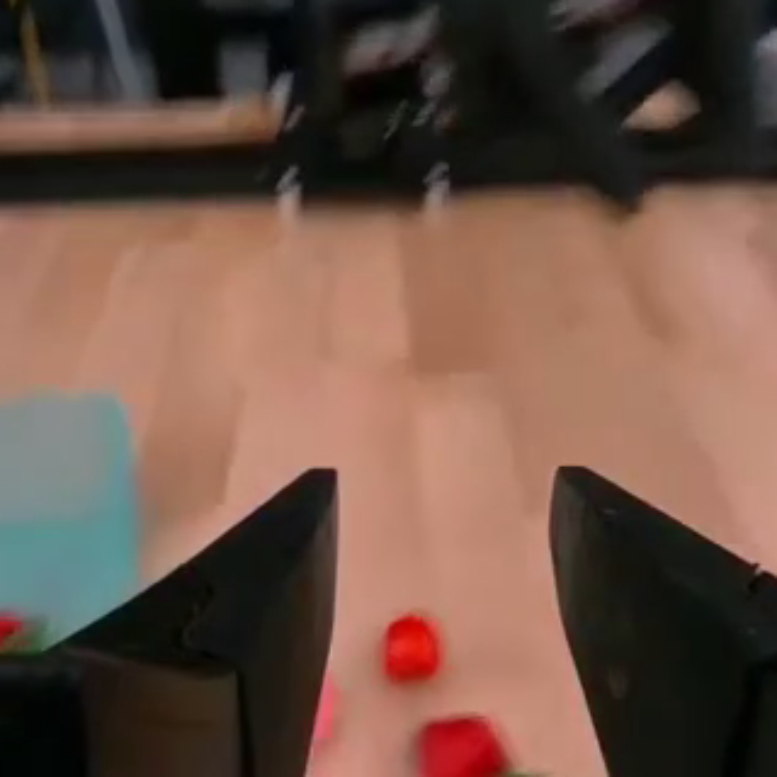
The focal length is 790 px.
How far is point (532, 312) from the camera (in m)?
0.478
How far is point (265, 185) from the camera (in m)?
0.589
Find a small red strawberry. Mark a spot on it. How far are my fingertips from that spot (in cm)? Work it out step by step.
Where the fingertips would meet: pixel (451, 504), depth ≈ 11.0 cm
Small red strawberry: pixel (464, 761), depth ≈ 25.1 cm
Forward = object depth − fingertip depth = 25.1 − 11.0 = 14.1 cm
Right of the fingertips ≈ 1.8 cm
Down from the fingertips ≈ 10.7 cm
Distance = √(forward² + right² + down²) = √(14.1² + 1.8² + 10.7²) = 17.8 cm
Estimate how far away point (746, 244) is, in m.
0.533
